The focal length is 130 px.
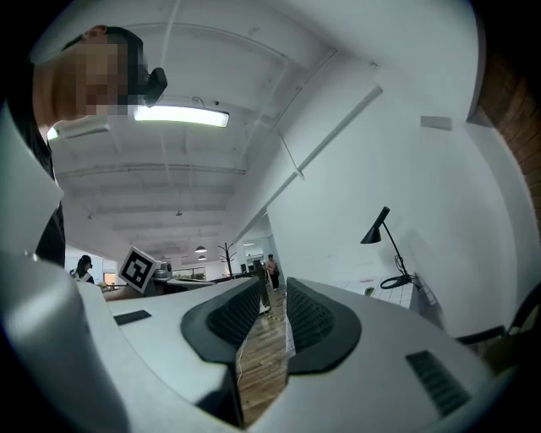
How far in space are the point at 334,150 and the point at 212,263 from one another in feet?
19.119

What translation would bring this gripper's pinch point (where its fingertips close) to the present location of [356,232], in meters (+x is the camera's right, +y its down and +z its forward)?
(0.760, 0.097, 0.904)

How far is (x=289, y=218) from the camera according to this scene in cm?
184.7

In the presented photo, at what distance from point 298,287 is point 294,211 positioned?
1.683 metres

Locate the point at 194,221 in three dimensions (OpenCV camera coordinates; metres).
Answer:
(-3.244, 0.243, 4.841)

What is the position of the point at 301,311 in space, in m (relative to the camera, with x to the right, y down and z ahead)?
(0.022, 0.071, 0.080)

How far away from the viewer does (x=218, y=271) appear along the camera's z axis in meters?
4.902

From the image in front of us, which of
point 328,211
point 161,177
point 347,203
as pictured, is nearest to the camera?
point 347,203

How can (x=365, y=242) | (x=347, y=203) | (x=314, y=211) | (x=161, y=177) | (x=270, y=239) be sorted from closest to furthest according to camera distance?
(x=365, y=242) < (x=347, y=203) < (x=314, y=211) < (x=161, y=177) < (x=270, y=239)

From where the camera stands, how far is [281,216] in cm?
200.8

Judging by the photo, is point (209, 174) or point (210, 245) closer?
point (209, 174)

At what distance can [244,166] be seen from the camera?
3.119 metres

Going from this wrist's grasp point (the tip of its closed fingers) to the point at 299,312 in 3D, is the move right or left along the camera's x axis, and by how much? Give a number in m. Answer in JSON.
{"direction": "right", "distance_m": 0.028}

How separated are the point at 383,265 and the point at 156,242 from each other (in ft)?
24.685

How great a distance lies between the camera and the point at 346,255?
1089 millimetres

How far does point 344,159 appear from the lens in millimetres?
1075

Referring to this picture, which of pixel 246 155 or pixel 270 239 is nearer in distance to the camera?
pixel 246 155

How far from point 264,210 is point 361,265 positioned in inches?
76.75

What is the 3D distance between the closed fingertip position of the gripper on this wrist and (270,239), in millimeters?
5295

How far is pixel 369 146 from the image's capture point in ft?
2.785

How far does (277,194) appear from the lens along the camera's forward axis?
2.078 meters

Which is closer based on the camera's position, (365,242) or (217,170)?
(365,242)

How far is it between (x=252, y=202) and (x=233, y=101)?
2012 mm

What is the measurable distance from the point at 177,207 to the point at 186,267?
2.944 meters

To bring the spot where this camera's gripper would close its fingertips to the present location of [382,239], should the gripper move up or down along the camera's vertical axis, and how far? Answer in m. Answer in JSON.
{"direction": "down", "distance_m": 0.140}

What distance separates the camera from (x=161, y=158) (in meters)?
2.030

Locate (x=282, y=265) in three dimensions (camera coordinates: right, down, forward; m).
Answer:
(0.175, 0.840, 2.014)
